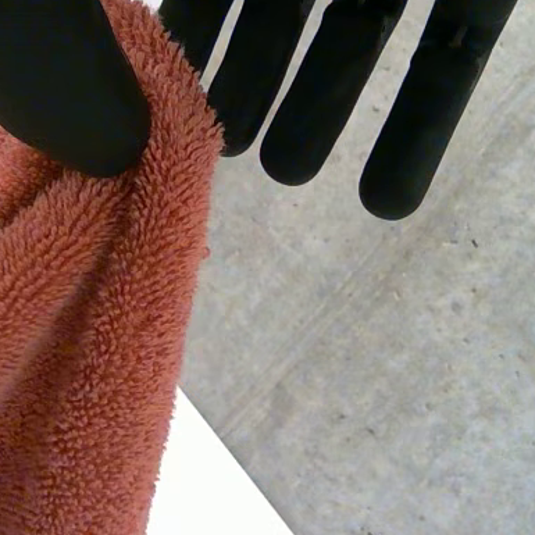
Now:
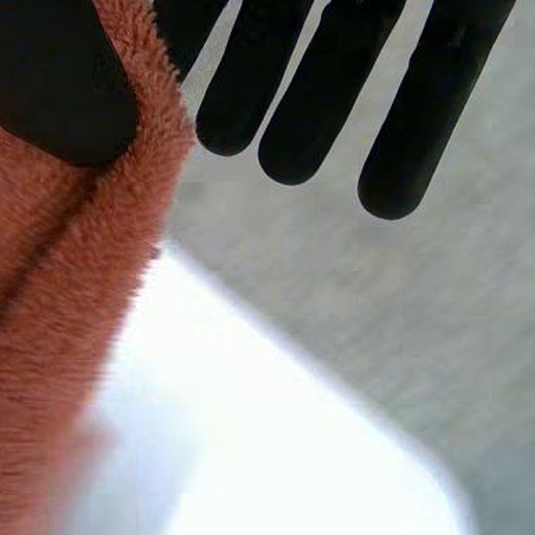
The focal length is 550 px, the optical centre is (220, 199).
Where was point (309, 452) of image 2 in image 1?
out of view
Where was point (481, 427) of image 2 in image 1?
out of view
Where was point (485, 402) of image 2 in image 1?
out of view
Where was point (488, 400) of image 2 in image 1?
out of view
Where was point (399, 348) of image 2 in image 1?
out of view
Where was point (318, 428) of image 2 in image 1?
out of view
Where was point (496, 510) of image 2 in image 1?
out of view
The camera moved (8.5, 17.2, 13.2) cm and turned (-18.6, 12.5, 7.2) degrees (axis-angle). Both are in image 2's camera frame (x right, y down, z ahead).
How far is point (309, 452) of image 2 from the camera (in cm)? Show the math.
Same point in image 1: out of view, so can't triangulate
Depth by eye ≈ 49.8 cm
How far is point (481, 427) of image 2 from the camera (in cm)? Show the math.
Same point in image 1: out of view, so can't triangulate
Depth by eye ≈ 59.4 cm
